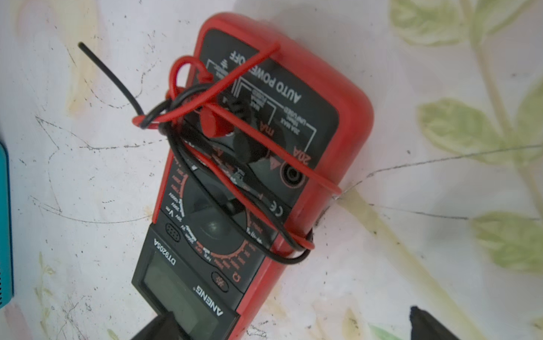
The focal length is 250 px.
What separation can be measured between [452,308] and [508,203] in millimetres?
52

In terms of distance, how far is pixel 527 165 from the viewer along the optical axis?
0.090 metres

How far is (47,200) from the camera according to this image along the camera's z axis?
31.5 cm

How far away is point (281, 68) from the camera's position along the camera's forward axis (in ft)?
0.321

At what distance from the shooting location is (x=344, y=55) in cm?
12.0

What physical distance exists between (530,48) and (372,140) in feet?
0.204

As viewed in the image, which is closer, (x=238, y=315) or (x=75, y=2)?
(x=238, y=315)

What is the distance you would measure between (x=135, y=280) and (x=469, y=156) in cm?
21.5

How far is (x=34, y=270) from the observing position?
14.87 inches

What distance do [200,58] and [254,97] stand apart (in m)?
0.033

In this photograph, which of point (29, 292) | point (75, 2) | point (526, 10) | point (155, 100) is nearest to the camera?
point (526, 10)

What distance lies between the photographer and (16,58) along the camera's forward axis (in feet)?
0.959

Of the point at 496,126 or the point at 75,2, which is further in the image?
the point at 75,2

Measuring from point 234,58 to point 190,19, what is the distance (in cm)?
8.0

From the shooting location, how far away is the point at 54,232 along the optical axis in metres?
0.322

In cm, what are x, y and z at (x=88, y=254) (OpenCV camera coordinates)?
(-20.0, 8.7, 28.6)

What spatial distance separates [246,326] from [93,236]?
0.214 m

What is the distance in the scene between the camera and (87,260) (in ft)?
0.955

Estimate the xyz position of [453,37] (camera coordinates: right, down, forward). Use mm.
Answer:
(73, -49, 98)

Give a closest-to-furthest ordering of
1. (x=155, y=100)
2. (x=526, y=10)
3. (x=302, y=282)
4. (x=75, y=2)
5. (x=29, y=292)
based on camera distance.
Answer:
1. (x=526, y=10)
2. (x=302, y=282)
3. (x=155, y=100)
4. (x=75, y=2)
5. (x=29, y=292)

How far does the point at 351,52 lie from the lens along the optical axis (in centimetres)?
11.8

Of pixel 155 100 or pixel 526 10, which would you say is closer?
pixel 526 10

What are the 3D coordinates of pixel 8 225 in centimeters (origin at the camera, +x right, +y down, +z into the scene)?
(-37.9, 7.6, 38.5)
